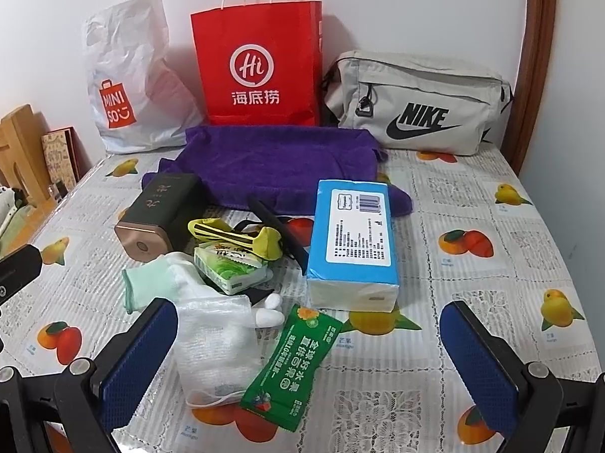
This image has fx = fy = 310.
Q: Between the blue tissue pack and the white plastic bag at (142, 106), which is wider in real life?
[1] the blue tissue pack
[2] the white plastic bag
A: [2] the white plastic bag
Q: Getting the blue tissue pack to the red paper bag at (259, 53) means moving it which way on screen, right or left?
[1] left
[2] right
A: [1] left
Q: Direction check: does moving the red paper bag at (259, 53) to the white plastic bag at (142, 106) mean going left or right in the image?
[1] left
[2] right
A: [1] left
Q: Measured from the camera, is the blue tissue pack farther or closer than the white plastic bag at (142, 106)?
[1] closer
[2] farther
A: [1] closer
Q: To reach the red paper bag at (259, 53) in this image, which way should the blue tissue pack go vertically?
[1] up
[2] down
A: [1] up
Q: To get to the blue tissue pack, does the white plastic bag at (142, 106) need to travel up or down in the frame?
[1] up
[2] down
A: [2] down
